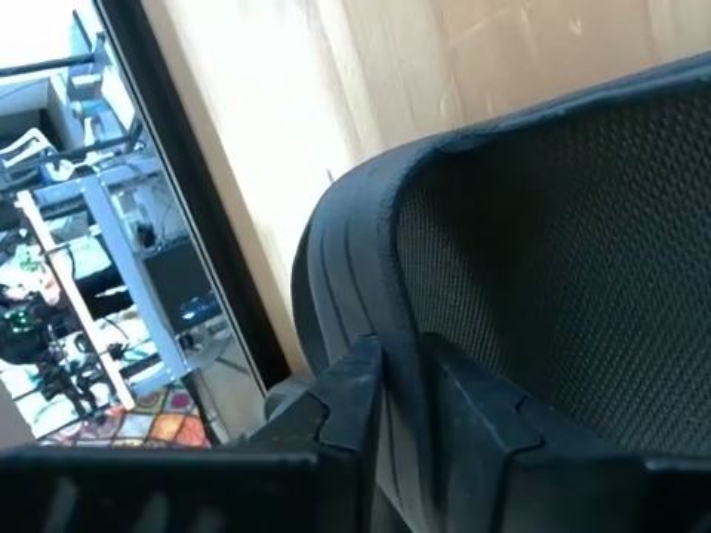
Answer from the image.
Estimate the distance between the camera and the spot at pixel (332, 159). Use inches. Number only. 7.1
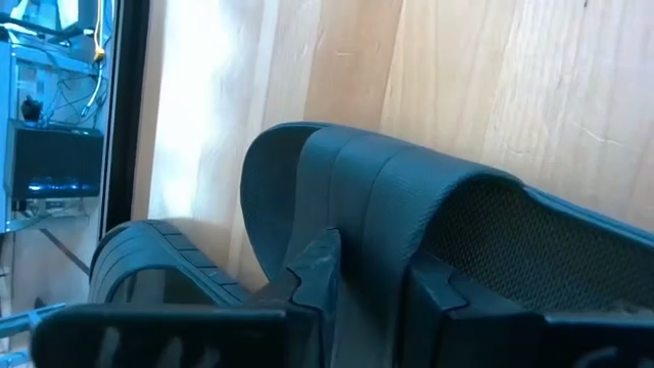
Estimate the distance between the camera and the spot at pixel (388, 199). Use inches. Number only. 3.8
